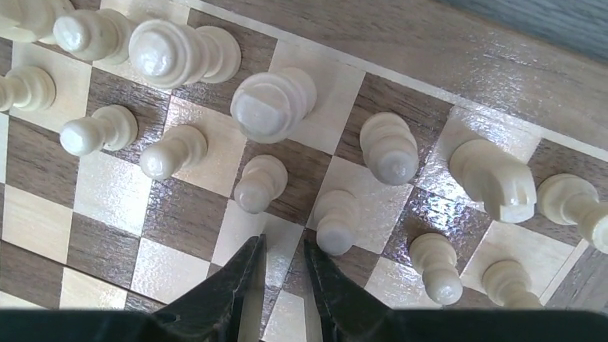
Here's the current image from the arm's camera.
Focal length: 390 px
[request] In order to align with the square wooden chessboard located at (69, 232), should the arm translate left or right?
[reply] Going by the photo, left.
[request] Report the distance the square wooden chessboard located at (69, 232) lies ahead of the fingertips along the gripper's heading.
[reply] About 13 millimetres, forward only.
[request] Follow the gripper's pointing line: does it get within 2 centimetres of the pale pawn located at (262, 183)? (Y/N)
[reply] N
